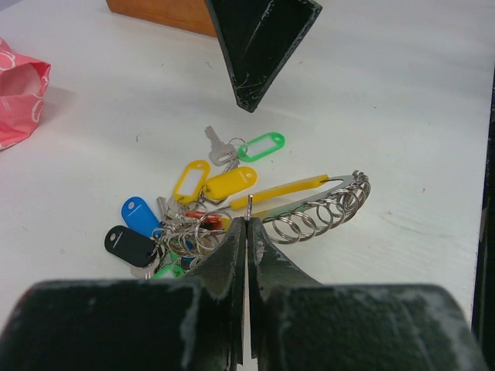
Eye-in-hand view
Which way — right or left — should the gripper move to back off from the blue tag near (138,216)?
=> right
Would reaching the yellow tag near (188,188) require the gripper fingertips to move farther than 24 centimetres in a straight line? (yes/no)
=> no
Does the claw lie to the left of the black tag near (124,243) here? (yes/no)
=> no
